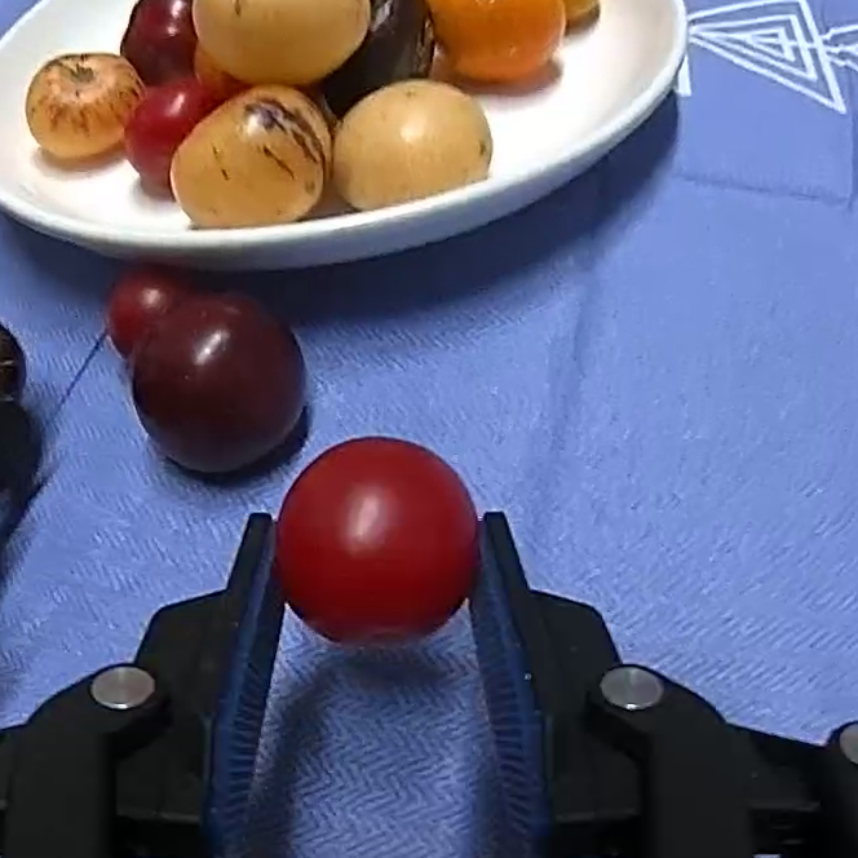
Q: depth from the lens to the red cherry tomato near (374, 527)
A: about 10.4 centimetres
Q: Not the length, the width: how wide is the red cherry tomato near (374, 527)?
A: about 2.8 centimetres
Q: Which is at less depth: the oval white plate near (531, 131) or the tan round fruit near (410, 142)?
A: the tan round fruit
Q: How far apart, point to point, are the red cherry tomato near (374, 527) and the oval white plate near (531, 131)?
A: about 17.3 centimetres
